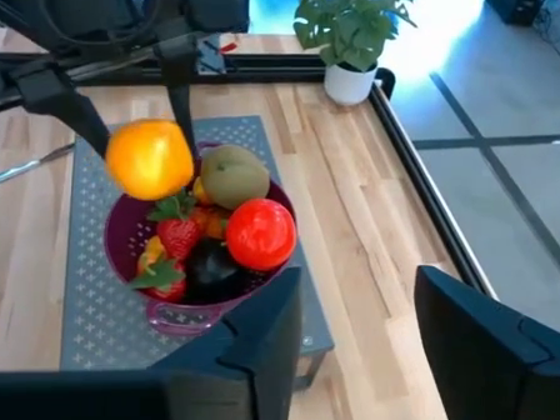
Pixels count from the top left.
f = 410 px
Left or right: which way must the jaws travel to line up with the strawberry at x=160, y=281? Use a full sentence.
Compared with the jaws, the strawberry at x=160, y=281 is off to the left.
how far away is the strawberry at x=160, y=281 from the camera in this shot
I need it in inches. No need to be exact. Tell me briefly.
The depth of the strawberry at x=160, y=281 is 11 in.
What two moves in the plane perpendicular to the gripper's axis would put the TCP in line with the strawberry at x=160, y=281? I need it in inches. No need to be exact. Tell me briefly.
You'd move 5 in left and 3 in down.
